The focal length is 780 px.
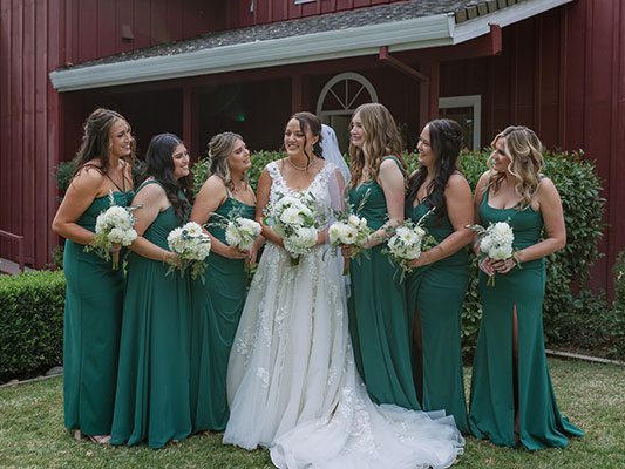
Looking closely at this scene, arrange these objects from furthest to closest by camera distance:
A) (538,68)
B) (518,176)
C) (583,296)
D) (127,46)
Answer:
(127,46), (538,68), (583,296), (518,176)

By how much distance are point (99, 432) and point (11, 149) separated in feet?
32.1

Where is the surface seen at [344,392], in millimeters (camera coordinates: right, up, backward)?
(194, -967, -4756)

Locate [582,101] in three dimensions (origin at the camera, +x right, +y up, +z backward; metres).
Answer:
(3.49, 1.72, -10.08)

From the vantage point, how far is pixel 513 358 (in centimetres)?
478

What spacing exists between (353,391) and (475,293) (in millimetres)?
2728

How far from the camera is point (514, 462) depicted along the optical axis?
4.49m

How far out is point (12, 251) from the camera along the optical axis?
1349 cm

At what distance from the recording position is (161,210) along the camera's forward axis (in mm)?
4861

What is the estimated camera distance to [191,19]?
1418 centimetres

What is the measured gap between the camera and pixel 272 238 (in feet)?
16.4

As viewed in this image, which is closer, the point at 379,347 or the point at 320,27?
the point at 379,347

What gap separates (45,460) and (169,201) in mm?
1733

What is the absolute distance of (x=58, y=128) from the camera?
12.5 m

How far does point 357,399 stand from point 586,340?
429 cm

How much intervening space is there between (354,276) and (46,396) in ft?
9.59

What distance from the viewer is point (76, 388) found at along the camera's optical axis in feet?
16.2

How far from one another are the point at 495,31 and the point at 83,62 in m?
7.04

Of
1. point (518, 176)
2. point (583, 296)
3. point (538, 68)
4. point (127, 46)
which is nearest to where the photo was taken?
point (518, 176)

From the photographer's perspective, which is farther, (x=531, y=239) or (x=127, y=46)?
(x=127, y=46)

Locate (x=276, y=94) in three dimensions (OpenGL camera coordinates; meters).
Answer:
(-0.66, 2.53, -14.02)

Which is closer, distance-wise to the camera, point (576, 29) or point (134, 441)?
point (134, 441)

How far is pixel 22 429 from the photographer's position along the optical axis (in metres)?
5.34
